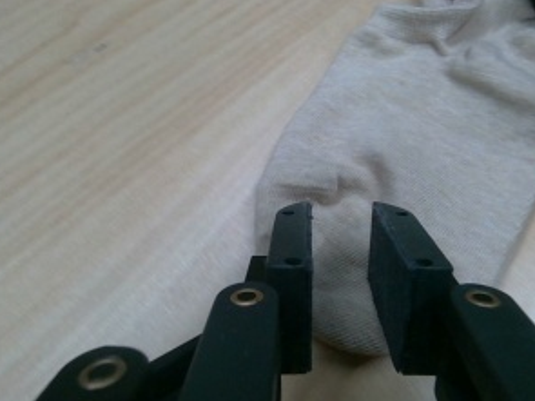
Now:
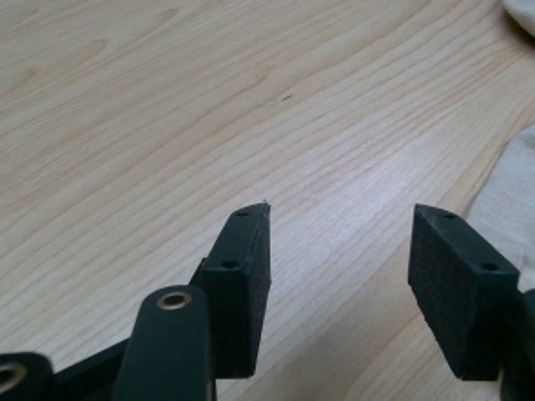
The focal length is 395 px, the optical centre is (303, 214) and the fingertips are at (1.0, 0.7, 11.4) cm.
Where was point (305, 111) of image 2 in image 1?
[123, 62]
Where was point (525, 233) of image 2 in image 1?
[346, 150]
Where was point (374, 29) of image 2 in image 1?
out of view
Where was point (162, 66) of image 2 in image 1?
out of view
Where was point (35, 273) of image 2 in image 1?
out of view
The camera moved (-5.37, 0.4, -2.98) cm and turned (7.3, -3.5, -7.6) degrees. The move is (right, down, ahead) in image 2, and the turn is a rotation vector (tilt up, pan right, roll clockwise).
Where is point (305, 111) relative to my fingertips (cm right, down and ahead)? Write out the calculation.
Match in image 1: (123, 62)
Lens distortion: small
Without the rotation = (123, 62) rotated by (-7.3, 3.5, 7.6) degrees = (175, 101)
Disparity in x = 175 - 305 = -130 px
Pixels from centre = 175 - 303 = -128 px
Depth = (focal length * move right - pixels from centre * move ahead) / disparity = (395 * (-5.37) - (-128) * (-2.98)) / (-130) = (-2121.15 - 381.44) / (-130) = -2502.59 / (-130) = 19.3 cm
Right of the camera = (x - centre x) * depth / focal length = (305 - 303) * 19.3 / 395 = 0.1 cm
Down from the camera = (y - centre y) * depth / focal length = (111 - 214) * 19.3 / 395 = -5.0 cm
Offset = (right, down, depth) - fingertips = (0.1, -5.0, 19.3) - (1.0, 0.7, 11.4) = (-0.9, -5.7, 7.9) cm
Between the fingers? no
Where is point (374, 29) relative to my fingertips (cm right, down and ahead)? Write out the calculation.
Match in image 1: out of view, so can't triangulate
Depth: about 23.7 cm
Right of the camera = (x - centre x) * depth / focal length = (374 - 303) * 23.7 / 395 = 4.3 cm
Down from the camera = (y - centre y) * depth / focal length = (29 - 214) * 23.7 / 395 = -11.1 cm
Offset = (right, down, depth) - fingertips = (4.3, -11.1, 23.7) - (1.0, 0.7, 11.4) = (3.3, -11.8, 12.3) cm
Between the fingers? no
